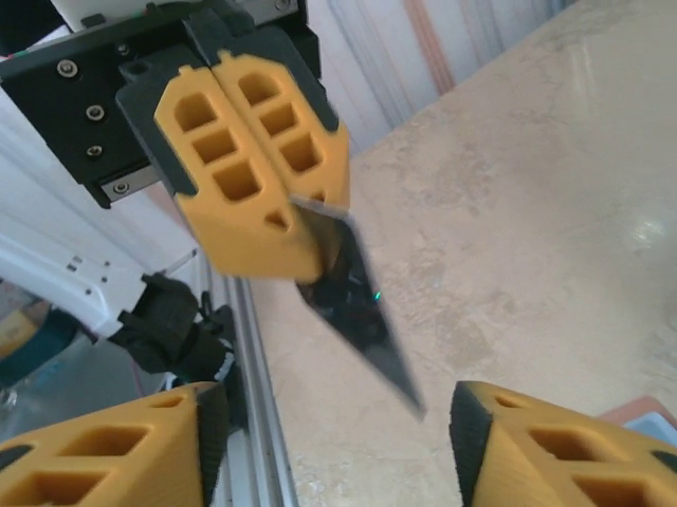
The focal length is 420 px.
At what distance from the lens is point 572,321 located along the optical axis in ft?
1.12

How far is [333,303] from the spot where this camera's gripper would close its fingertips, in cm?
3.5

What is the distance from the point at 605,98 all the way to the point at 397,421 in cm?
44.5

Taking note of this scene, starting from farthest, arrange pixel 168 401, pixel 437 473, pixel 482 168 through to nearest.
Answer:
pixel 482 168 → pixel 437 473 → pixel 168 401

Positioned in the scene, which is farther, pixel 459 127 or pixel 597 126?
pixel 459 127

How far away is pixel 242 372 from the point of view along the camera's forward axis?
501 mm

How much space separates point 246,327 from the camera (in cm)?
55.2

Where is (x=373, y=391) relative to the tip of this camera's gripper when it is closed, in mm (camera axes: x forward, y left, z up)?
(301, -35, -99)

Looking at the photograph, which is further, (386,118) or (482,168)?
(386,118)

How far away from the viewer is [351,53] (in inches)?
26.59

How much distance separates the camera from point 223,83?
0.12 metres

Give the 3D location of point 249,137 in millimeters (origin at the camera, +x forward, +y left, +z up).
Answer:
(113, 24, 31)

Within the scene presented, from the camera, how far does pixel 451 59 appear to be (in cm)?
72.4

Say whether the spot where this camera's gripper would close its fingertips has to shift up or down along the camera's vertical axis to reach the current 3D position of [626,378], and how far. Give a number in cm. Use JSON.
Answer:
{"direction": "down", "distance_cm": 5.8}

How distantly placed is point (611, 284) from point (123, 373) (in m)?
0.64

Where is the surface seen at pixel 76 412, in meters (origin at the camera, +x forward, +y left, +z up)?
(0.625, 0.393, -0.245)

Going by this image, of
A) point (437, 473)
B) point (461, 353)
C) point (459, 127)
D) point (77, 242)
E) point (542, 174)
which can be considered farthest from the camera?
point (77, 242)

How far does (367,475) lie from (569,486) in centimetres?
32.9

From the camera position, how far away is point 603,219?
1.275 ft

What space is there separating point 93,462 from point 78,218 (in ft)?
2.44

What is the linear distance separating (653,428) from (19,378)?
0.95 meters

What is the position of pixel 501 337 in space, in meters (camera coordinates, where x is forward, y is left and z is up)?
(0.364, -0.146, -0.076)

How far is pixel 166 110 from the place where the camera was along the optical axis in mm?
112

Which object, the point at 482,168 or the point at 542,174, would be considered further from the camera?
the point at 482,168

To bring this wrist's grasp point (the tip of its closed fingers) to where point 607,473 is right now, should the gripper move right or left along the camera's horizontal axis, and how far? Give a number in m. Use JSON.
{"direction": "right", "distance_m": 0.037}

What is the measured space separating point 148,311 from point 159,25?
35.7cm

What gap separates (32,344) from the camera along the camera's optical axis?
75.6 centimetres
